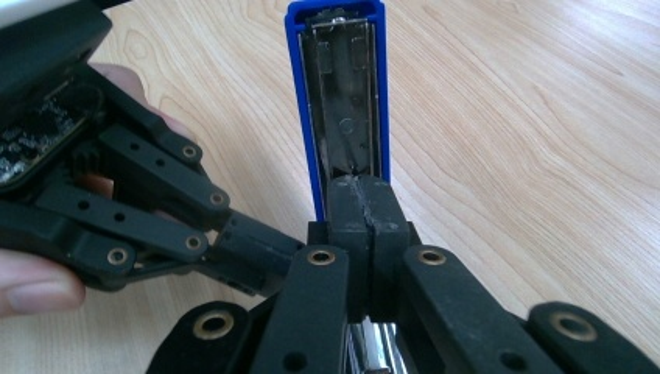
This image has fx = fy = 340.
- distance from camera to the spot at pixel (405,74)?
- 9.6 inches
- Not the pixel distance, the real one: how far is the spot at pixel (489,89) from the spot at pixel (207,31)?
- 9.0 inches
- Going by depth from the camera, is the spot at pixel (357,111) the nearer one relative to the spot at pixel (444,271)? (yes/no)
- no
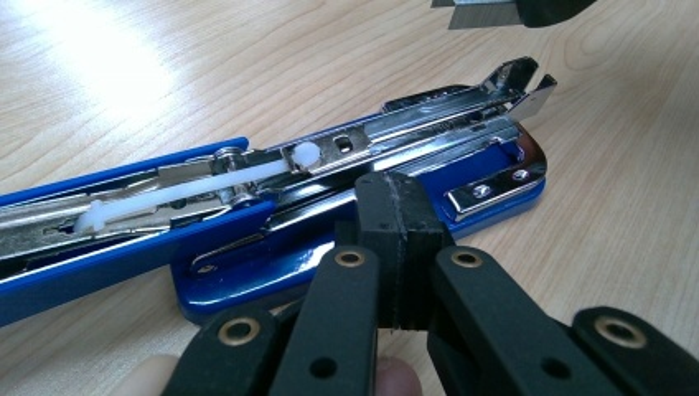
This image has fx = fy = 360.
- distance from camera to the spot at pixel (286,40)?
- 7.1 inches
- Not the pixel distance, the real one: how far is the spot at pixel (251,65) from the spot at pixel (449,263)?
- 5.5 inches
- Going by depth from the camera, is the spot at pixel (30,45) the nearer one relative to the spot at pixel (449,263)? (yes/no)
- no
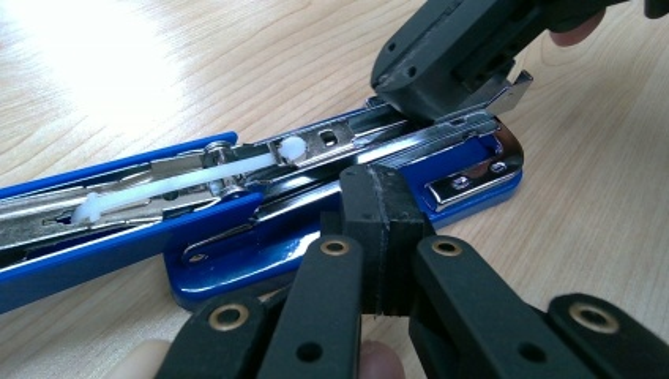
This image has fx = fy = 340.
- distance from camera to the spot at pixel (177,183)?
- 3.5 inches
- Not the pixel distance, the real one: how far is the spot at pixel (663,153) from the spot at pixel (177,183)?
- 8.1 inches
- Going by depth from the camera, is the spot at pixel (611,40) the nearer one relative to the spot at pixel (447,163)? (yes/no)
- no
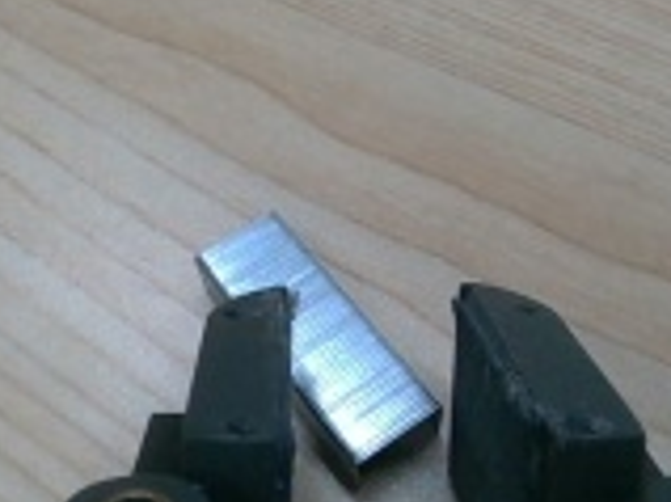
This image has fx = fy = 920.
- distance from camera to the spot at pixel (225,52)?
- 5.9 inches
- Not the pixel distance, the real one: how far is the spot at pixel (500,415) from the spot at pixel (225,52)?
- 3.5 inches
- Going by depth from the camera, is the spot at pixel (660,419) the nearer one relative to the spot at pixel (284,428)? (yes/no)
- no
